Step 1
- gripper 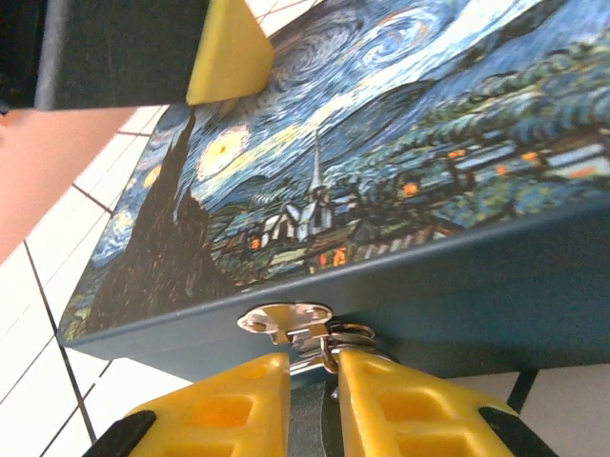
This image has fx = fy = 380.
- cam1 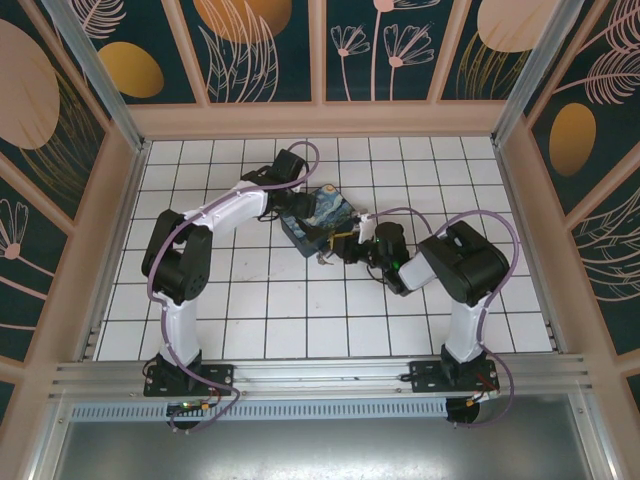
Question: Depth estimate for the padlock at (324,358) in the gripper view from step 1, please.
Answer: 9.1 cm

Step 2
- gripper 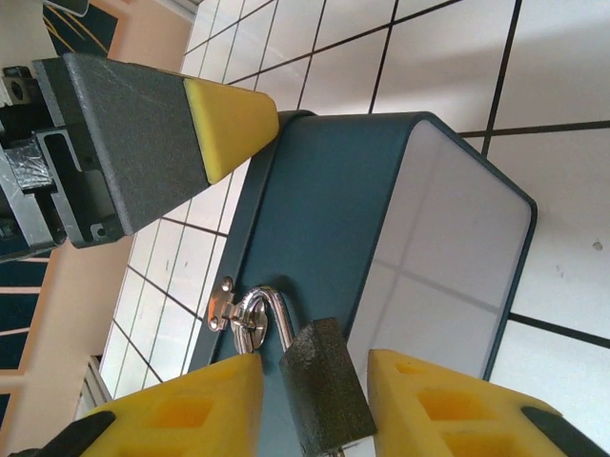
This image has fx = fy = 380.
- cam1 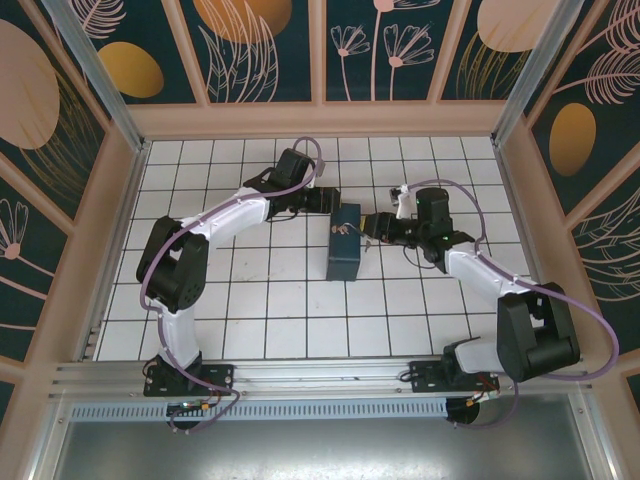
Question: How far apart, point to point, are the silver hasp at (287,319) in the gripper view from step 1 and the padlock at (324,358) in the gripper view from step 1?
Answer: 1.7 cm

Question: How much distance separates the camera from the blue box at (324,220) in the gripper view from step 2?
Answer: 12.2 cm

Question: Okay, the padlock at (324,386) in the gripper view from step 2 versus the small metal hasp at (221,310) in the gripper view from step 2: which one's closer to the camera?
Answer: the padlock

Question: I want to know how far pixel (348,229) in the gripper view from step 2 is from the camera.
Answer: 11.5 cm

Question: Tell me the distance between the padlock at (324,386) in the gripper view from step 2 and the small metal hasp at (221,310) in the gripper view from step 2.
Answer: 7.1 cm

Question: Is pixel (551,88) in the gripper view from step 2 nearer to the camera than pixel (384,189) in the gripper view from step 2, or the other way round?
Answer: pixel (384,189) in the gripper view from step 2

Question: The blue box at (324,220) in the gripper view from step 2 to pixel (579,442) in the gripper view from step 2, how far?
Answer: 8.3 cm

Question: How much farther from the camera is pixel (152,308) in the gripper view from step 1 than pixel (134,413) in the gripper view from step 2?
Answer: 3.0 cm

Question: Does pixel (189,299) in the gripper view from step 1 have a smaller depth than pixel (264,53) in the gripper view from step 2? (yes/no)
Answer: yes

